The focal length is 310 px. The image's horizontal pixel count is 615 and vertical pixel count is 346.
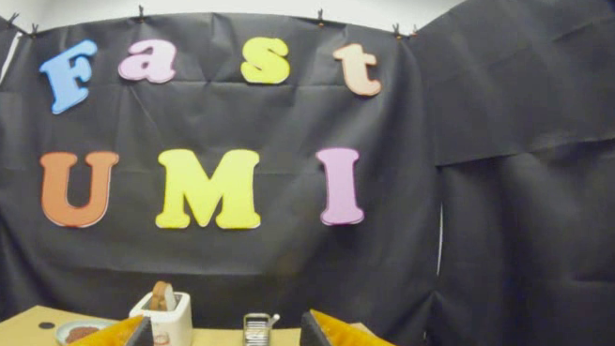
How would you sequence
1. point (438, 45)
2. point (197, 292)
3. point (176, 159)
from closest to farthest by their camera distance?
point (197, 292) < point (176, 159) < point (438, 45)

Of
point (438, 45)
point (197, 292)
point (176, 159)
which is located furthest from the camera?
point (438, 45)

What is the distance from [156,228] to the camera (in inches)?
35.02

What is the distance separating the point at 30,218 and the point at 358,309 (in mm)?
1274

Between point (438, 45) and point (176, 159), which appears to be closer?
point (176, 159)

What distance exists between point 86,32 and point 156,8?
0.367 meters

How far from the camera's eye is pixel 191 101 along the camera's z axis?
1.038 m

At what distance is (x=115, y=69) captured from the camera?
101.4 cm

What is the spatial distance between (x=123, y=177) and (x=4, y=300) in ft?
2.699

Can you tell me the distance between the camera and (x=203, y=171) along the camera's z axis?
978mm

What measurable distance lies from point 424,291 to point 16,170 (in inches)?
66.60

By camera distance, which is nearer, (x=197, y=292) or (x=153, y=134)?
(x=197, y=292)

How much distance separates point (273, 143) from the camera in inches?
41.89

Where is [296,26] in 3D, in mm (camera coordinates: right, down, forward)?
(-7, -752, 1243)

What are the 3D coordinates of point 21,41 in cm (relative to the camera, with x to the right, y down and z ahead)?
(-135.8, -86.3, 91.2)

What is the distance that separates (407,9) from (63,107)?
1.878 meters

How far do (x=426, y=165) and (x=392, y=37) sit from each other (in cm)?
70.4

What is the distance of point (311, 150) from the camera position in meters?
1.078

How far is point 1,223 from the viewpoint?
28.97 inches

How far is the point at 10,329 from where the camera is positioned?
17.45 inches

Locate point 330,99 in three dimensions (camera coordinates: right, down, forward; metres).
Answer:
(0.100, -0.318, 1.149)

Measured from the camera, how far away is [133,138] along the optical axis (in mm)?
960

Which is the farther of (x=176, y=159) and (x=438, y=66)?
(x=438, y=66)
